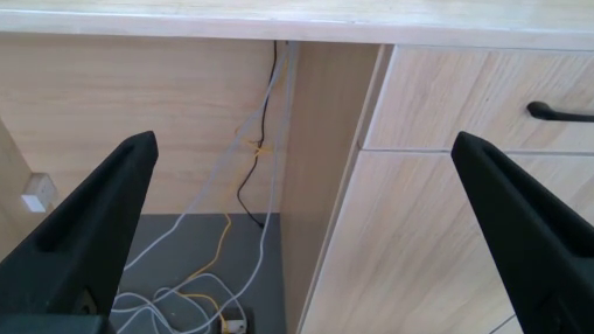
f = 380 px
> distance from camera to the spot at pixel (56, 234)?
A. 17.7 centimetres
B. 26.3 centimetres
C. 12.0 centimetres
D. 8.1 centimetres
D. 8.1 centimetres
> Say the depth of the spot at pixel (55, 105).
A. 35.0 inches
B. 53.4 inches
A. 35.0 inches
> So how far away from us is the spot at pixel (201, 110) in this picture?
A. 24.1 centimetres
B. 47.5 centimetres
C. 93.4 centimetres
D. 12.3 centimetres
C. 93.4 centimetres
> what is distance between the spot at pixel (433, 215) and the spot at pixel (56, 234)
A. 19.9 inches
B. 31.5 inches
A. 19.9 inches
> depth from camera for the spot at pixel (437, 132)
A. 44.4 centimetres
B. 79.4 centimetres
A. 44.4 centimetres
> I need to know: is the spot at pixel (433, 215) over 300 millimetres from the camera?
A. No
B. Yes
B. Yes
